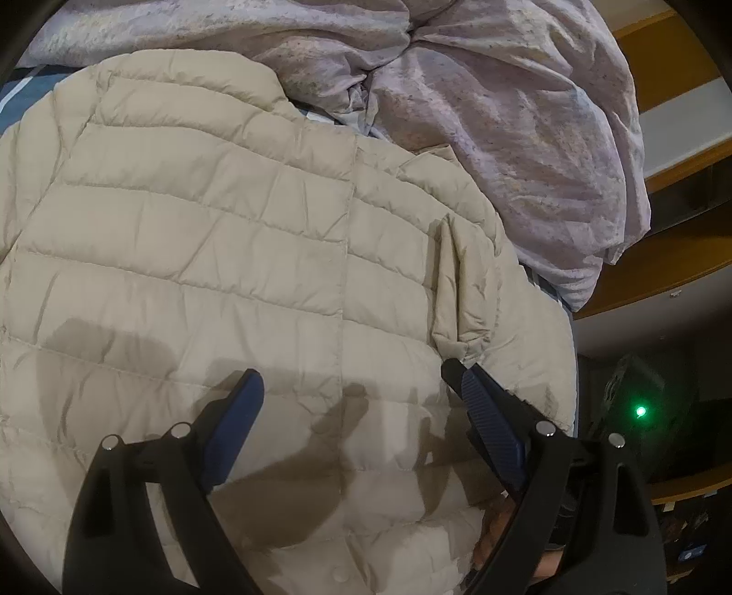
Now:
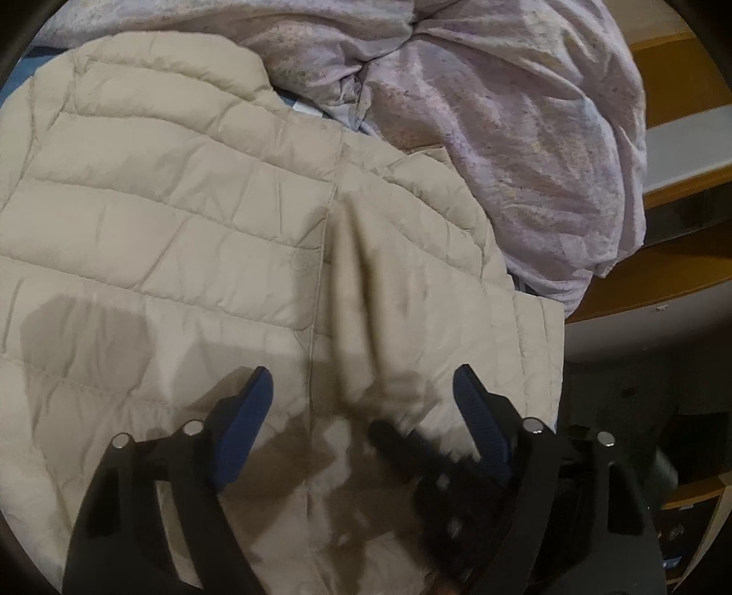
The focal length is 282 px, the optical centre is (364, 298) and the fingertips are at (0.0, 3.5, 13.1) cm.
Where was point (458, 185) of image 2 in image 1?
[466, 181]
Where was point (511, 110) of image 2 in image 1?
[508, 105]
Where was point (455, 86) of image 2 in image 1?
[455, 88]
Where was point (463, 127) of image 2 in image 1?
[465, 125]
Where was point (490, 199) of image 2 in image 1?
[497, 193]
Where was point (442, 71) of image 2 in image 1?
[441, 75]
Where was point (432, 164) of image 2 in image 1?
[440, 163]
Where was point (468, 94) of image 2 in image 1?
[467, 95]
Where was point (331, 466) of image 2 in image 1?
[364, 446]
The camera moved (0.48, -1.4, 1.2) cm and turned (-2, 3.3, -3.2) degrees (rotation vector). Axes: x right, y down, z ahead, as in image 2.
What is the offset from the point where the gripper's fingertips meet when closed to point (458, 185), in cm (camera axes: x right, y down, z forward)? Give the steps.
In image 1: (466, 181)
Lens distortion: too large to triangulate
Estimated depth ≈ 24.0 cm
Right of the camera ≈ 8.8 cm
Down from the camera ≈ -10.6 cm
Offset = (right, down, depth) − fingertips = (8.8, -10.6, 24.0) − (0.0, 3.5, 13.1) = (8.8, -14.1, 10.9) cm
Would the fingertips close on that exact spot? no
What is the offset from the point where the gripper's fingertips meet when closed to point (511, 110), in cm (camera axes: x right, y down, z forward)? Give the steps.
In image 1: (508, 105)
Lens distortion: too large to triangulate
Estimated depth ≈ 18.9 cm
Right of the camera ≈ 13.5 cm
Down from the camera ≈ -17.3 cm
Offset = (right, down, depth) − fingertips = (13.5, -17.3, 18.9) − (0.0, 3.5, 13.1) = (13.5, -20.8, 5.8) cm
Would the fingertips close on that exact spot? no
